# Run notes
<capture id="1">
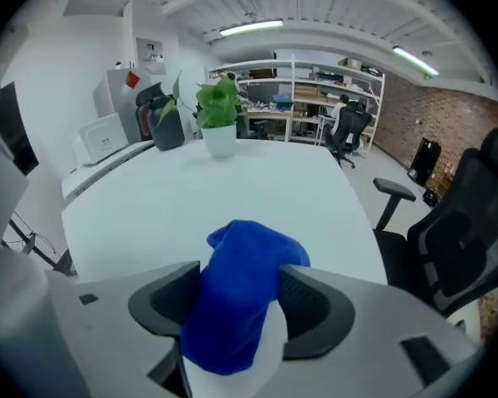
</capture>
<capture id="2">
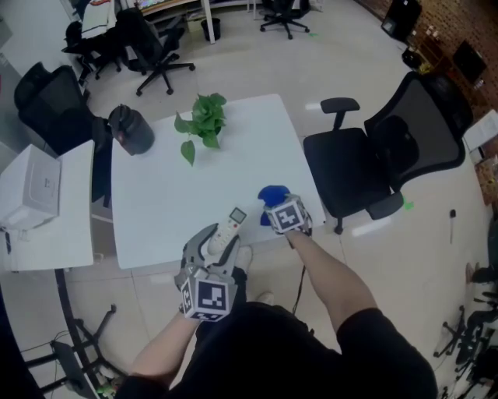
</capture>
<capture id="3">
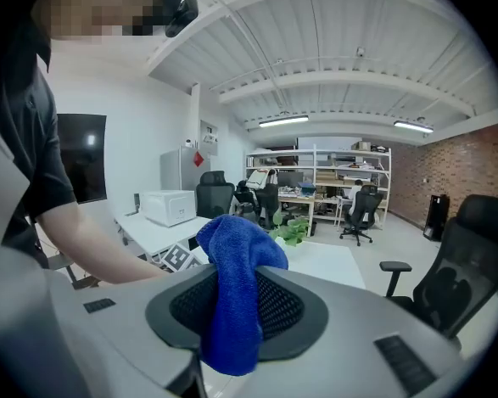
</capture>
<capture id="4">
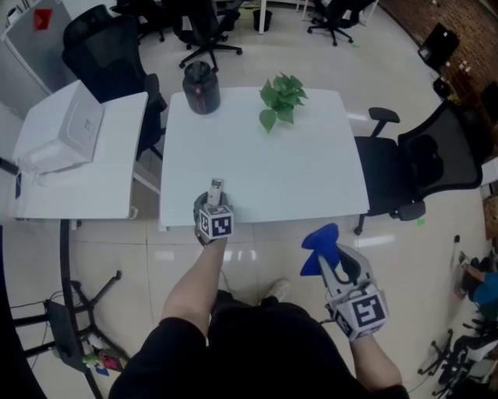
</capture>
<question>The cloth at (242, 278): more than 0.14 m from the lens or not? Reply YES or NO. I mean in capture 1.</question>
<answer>NO</answer>
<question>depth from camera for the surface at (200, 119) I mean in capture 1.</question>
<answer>I'd say 0.290 m.</answer>
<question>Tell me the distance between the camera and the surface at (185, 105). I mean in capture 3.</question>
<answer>About 1.770 m.</answer>
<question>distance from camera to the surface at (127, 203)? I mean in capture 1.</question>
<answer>I'd estimate 0.206 m.</answer>
